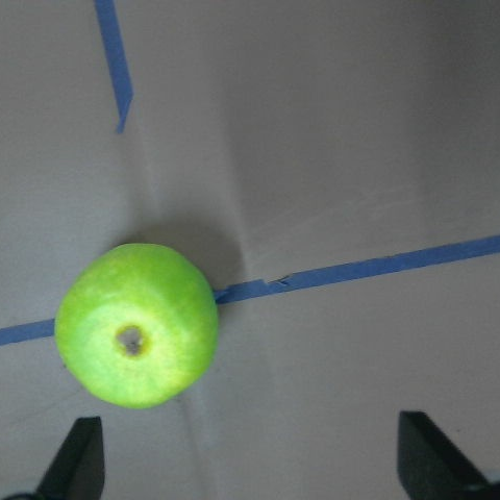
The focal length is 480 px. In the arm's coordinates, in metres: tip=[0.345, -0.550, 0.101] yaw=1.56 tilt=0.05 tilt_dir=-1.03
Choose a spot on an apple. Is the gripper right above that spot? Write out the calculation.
Apple: pixel (136, 323)
Going straight down, the gripper lands at: (241, 323)
Offset right in the picture: about -0.047 m
Offset up in the picture: about 0.018 m
Picture right, in the arm's axes = (cos(yaw), sin(yaw)) = (cos(1.56), sin(1.56)) = (0.011, 1.000)
Picture up, in the arm's axes = (-sin(yaw), cos(yaw)) = (-1.000, 0.011)
Move = offset right * picture right + offset up * picture up = -0.047 * (0.011, 1.000) + 0.018 * (-1.000, 0.011) = (-0.019, -0.047) m
Target = tip + move = (0.345, -0.550) + (-0.019, -0.047) = (0.326, -0.597) m
Length of the move = sqrt((-0.019)^2 + (-0.047)^2) = 0.051 m
Lined up (within 0.02 m)? 0.051 >= 0.02, so no
